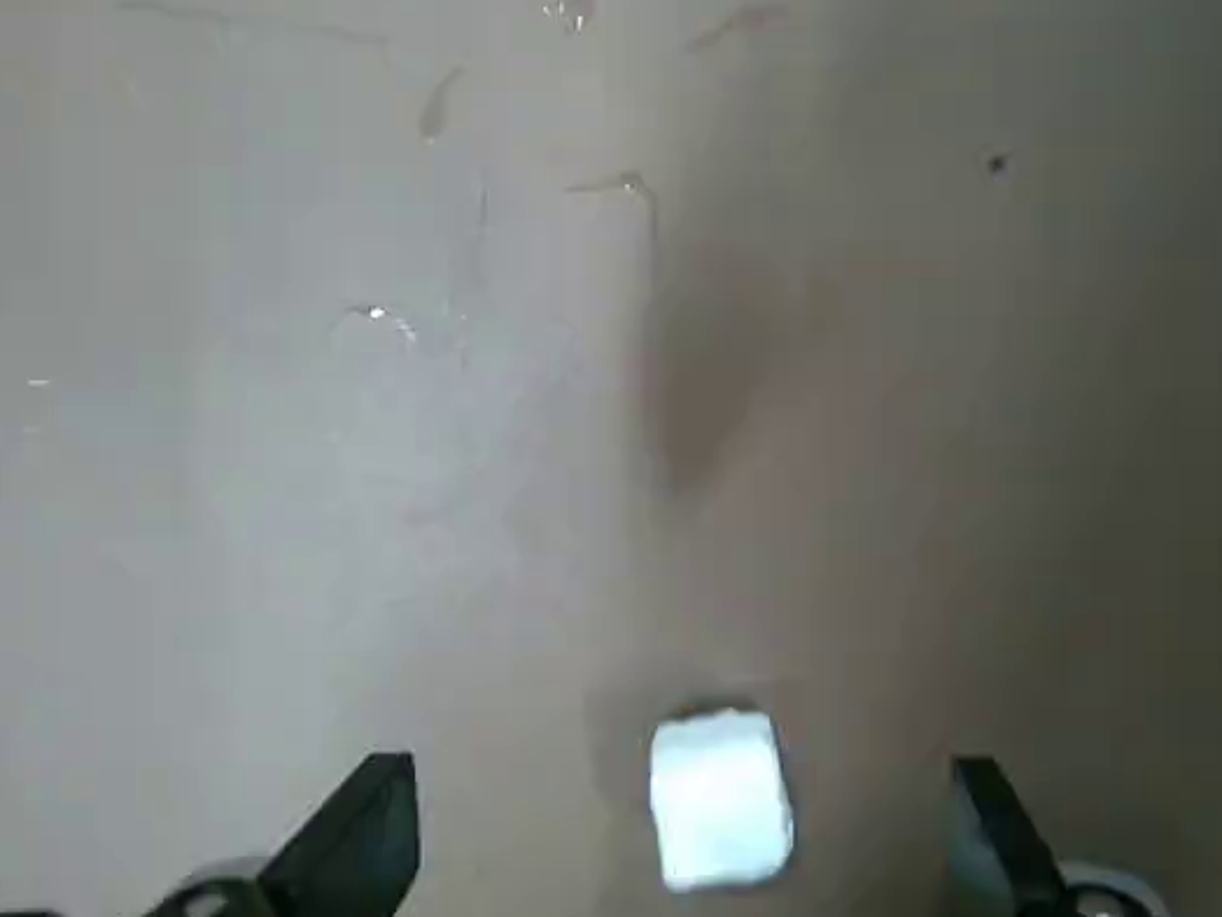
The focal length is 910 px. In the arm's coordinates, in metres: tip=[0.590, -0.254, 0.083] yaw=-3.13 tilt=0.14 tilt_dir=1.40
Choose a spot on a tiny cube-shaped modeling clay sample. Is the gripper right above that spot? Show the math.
Tiny cube-shaped modeling clay sample: pixel (721, 796)
Where the gripper would land: (718, 588)
Error right in the image ≈ 0.001 m
Error up in the image ≈ -0.049 m
Image right, in the arm's axes = (cos(yaw), sin(yaw)) = (cos(-3.13), sin(-3.13)) = (-1.000, -0.012)
Image up, in the arm's axes = (-sin(yaw), cos(yaw)) = (0.012, -1.000)
Move = error right × image right + error up × image up = 0.001 × (-1.000, -0.012) + (-0.049) × (0.012, -1.000) = (-0.002, 0.049) m
Target = tip + move = (0.590, -0.254) + (-0.002, 0.049) = (0.588, -0.205) m
Length of the move = √((-0.002)² + 0.049²) = 0.049 m
Lined up (within 0.02 m)? 0.049 ≥ 0.02, so no
